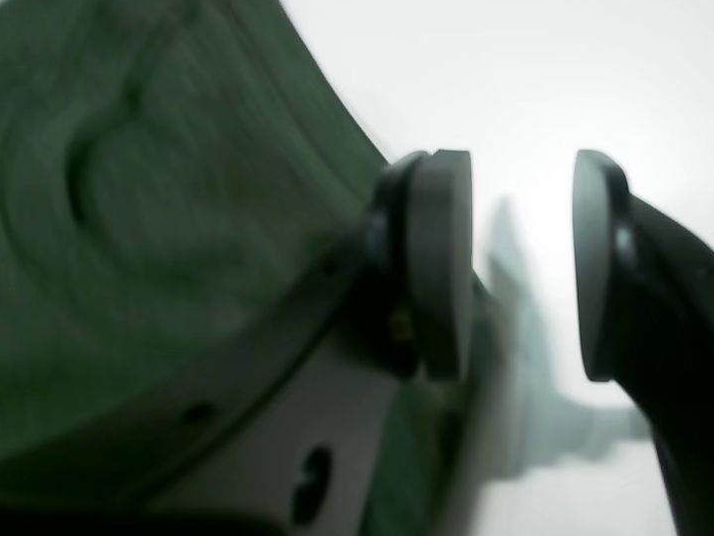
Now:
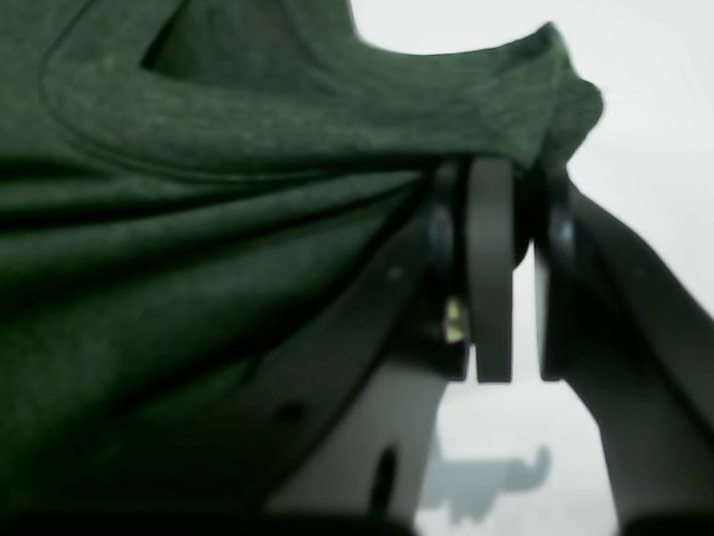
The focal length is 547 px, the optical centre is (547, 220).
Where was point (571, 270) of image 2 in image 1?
on the gripper
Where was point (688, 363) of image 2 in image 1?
on the gripper
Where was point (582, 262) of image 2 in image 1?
on the gripper
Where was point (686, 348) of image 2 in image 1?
on the gripper
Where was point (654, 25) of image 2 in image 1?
out of view
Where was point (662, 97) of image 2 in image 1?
out of view
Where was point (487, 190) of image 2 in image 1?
on the gripper
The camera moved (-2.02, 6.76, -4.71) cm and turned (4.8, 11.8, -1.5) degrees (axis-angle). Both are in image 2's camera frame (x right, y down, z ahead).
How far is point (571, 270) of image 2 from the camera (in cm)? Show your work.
In image 1: it moves with the camera, so can't triangulate
Estimated depth ~ 8.9 cm
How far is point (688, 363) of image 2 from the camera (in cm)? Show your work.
In image 1: it moves with the camera, so can't triangulate
Estimated depth ~ 6.4 cm
